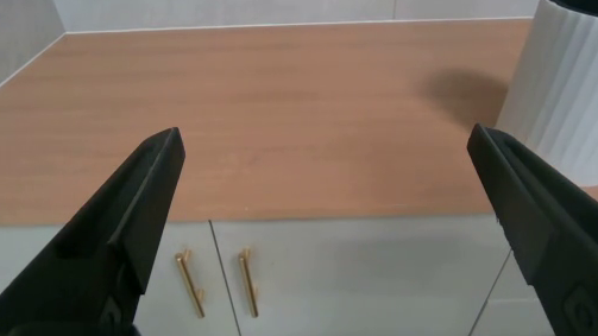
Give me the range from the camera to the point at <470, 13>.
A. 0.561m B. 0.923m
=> B. 0.923m
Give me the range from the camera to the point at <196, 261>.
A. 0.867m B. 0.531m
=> B. 0.531m
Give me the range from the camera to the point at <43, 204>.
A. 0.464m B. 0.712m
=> A. 0.464m
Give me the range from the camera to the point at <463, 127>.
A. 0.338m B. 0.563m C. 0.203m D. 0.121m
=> B. 0.563m
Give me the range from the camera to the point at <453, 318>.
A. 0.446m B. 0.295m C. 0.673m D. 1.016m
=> C. 0.673m
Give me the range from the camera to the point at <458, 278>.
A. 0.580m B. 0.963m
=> A. 0.580m
